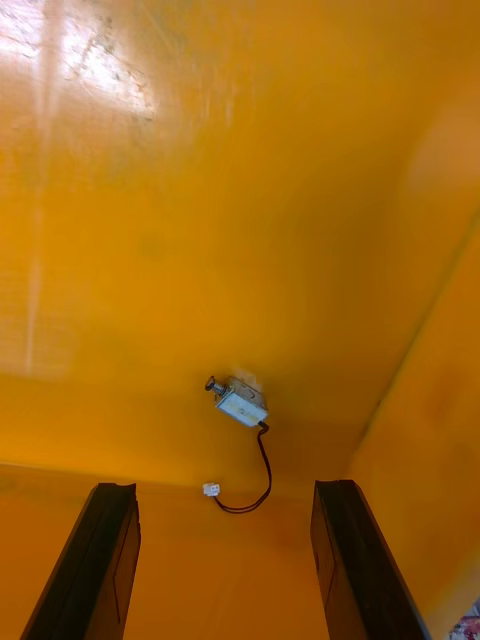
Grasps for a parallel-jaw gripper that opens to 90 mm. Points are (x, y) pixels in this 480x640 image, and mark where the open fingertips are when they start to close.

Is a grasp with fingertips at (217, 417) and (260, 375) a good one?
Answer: Yes

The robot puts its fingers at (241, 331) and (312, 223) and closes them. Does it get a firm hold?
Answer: No

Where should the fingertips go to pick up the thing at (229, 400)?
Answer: [[209, 419], [262, 368]]

